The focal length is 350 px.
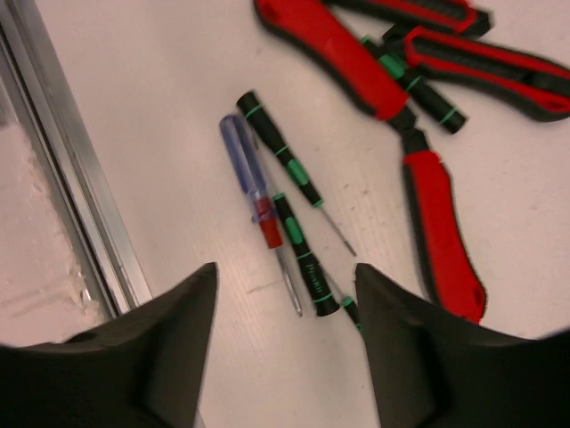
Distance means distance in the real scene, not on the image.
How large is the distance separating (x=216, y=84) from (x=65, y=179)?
0.453 ft

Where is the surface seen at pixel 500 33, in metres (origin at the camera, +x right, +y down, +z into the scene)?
(0.160, -0.138, 0.262)

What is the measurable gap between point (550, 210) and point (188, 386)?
0.955ft

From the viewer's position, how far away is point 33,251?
0.267m

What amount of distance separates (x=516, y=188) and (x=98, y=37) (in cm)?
34.0

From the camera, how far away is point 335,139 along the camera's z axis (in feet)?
0.875

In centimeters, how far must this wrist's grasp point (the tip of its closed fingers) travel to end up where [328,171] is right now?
13.6

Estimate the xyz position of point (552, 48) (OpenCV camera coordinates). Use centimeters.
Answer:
(19.9, -12.7, 26.2)

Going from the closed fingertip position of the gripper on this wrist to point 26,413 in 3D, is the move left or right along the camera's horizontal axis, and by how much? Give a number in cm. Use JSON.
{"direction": "left", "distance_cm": 3.5}

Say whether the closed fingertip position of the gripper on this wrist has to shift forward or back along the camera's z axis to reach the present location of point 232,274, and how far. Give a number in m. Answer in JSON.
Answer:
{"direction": "forward", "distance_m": 0.125}

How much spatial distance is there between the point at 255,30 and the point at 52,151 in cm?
18.0

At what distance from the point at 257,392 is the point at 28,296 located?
0.636 feet

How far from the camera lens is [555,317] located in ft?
0.904

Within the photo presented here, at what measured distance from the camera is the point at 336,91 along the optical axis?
264mm

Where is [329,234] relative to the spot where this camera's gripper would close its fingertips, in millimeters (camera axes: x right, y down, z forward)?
(33, -9, 123)

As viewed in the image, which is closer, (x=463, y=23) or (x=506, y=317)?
(x=463, y=23)

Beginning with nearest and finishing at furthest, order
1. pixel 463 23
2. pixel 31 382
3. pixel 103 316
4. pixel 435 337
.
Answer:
1. pixel 31 382
2. pixel 435 337
3. pixel 463 23
4. pixel 103 316

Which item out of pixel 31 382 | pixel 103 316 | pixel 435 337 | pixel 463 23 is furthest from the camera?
pixel 103 316

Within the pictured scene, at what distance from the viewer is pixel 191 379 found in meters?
0.115

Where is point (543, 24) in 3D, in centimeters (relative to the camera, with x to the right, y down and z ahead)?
(19.2, -14.4, 26.1)

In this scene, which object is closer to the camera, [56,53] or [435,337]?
[435,337]

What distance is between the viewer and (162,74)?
0.264 meters

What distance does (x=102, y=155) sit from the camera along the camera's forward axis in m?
0.268

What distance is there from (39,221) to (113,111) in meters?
0.101

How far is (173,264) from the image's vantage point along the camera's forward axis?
0.273 metres

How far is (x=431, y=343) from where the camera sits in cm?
7.2
